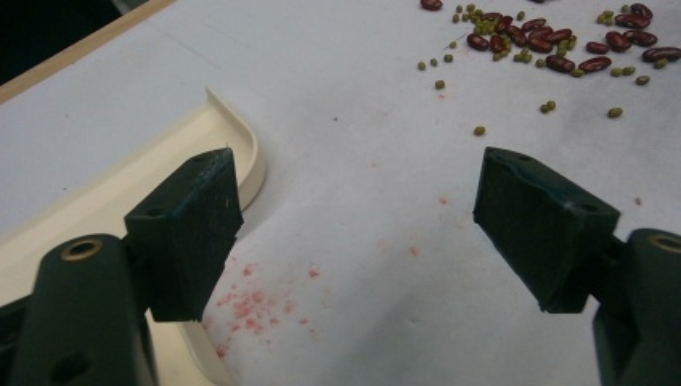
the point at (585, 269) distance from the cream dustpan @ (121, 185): 23.9cm.
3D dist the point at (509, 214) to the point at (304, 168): 12.2cm.
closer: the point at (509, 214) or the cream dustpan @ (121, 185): The point at (509, 214).
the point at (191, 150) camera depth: 22.1cm.
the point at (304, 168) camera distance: 19.5cm.
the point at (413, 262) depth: 15.2cm.
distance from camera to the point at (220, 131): 22.4cm.
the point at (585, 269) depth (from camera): 7.5cm.
